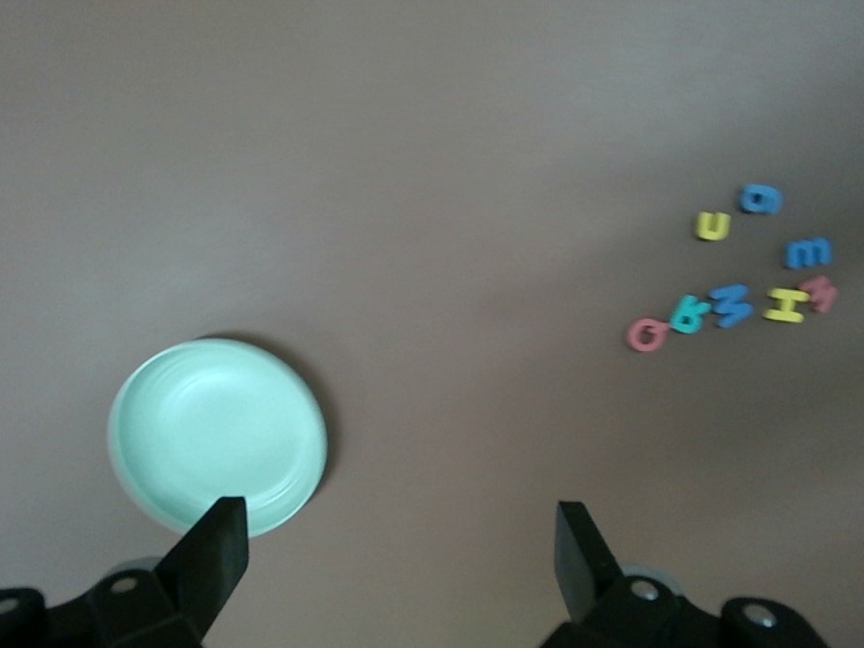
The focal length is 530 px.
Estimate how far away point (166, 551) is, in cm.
53.9
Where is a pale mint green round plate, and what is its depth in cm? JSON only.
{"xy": [213, 419], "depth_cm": 50.5}
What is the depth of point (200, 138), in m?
0.456
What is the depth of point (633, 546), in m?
0.546
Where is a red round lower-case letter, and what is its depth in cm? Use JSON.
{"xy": [645, 334], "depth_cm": 50.0}
